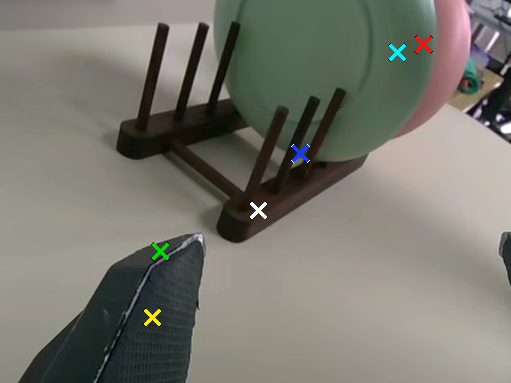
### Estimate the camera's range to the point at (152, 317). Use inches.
3.0

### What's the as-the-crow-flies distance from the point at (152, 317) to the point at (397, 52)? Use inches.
11.1

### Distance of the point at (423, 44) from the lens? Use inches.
12.1

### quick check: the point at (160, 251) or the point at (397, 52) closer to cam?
point at (160, 251)

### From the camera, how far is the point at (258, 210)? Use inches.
12.7

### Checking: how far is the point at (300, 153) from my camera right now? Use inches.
15.1

